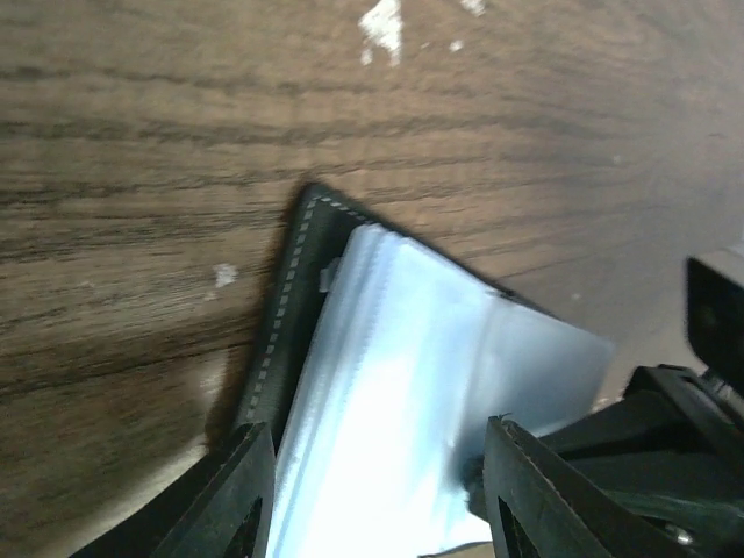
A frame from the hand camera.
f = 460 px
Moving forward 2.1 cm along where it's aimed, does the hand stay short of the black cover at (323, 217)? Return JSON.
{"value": true}
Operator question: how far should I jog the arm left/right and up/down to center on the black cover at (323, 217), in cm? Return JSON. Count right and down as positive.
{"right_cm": -1.4, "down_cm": -3.9}
